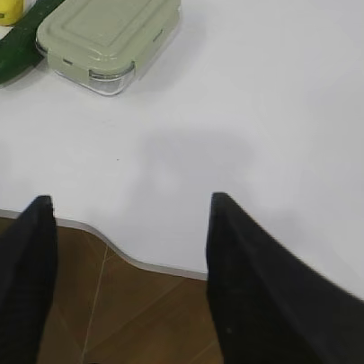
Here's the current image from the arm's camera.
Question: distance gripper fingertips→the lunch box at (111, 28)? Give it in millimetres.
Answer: 314

